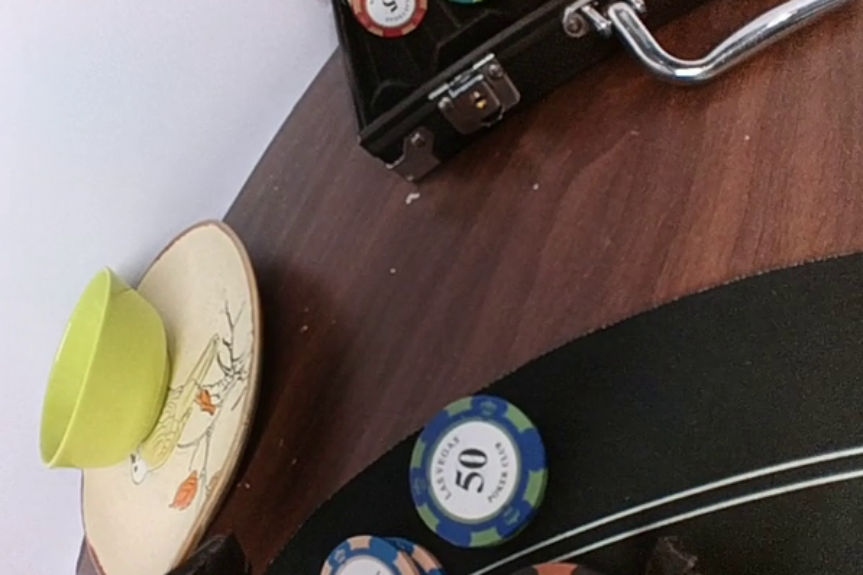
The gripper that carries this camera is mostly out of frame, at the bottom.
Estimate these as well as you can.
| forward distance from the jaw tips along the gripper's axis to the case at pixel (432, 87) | 11.1 cm |
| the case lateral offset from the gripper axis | 0.5 cm left |
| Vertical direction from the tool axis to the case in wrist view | up |
